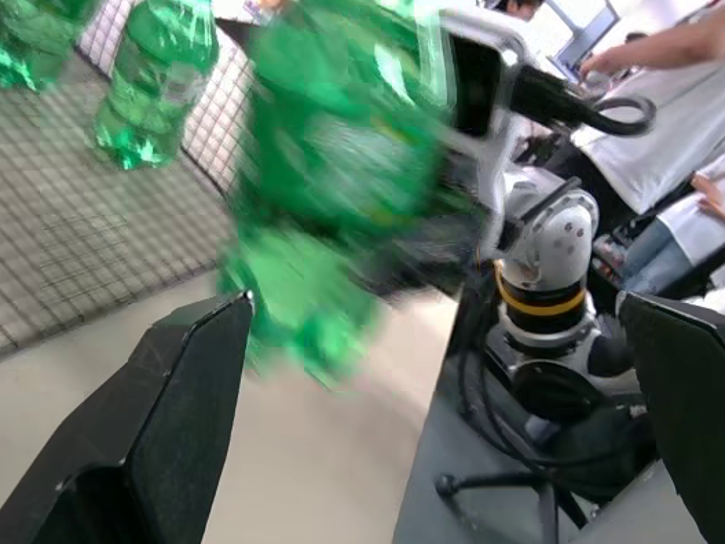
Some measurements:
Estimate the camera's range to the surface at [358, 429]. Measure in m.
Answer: 0.376 meters
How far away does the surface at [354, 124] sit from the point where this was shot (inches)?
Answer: 5.9 inches
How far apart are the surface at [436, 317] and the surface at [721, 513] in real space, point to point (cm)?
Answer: 48.9 centimeters
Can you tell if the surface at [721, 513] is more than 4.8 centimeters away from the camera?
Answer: Yep
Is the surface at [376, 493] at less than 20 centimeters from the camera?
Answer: Nope
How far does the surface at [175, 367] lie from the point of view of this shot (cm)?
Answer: 7.1 centimeters
